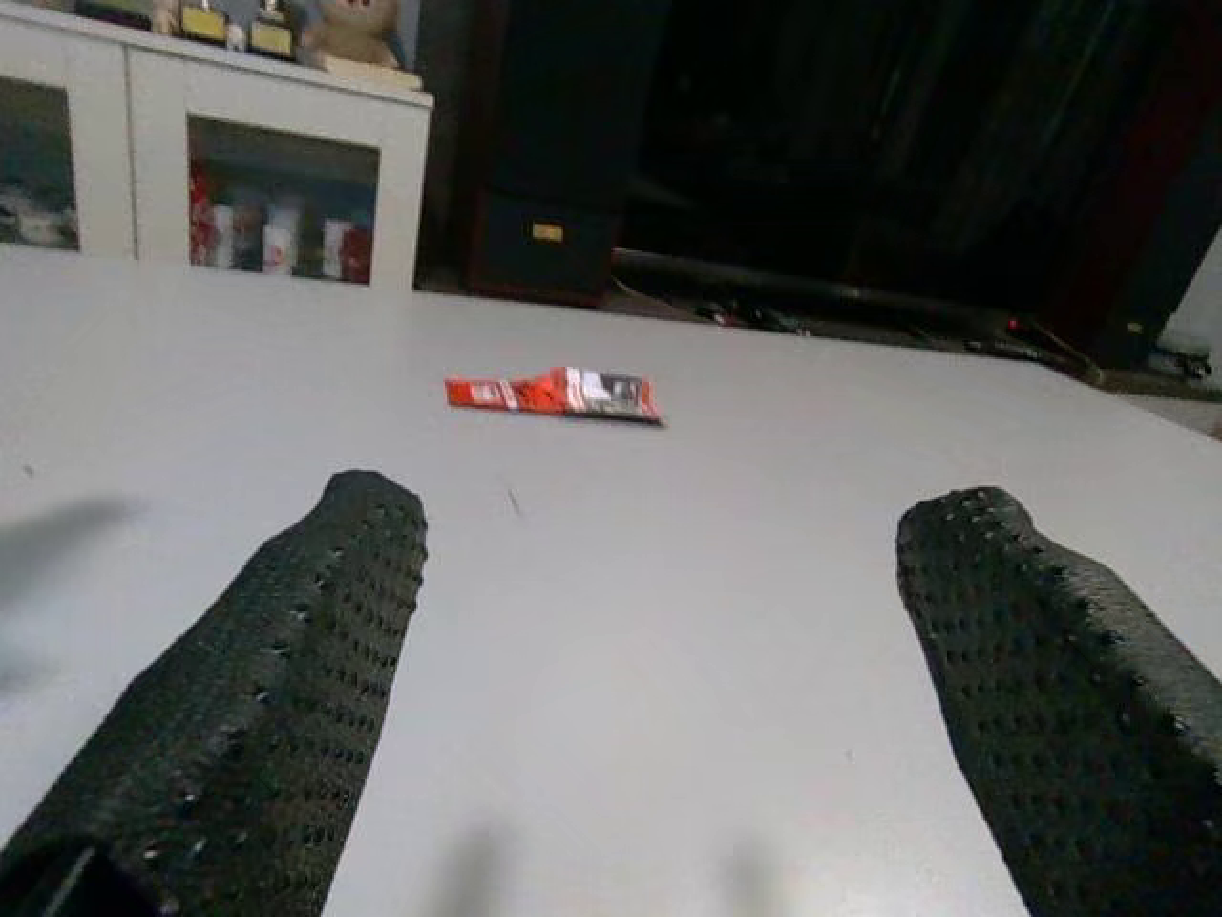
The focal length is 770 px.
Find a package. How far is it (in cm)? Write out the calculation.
Pixel: (583, 392)
Edge pixels: (447, 381), (651, 398)
Size in the image = √((651 − 447)² + (398 − 381)²) = 205 px
True size ≈ 13.9 cm
Depth = focal length × true size / size in the image = 770 × 13.9 / 205 = 52.2 cm
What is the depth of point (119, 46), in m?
0.89
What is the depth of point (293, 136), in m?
1.00
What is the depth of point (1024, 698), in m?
0.08
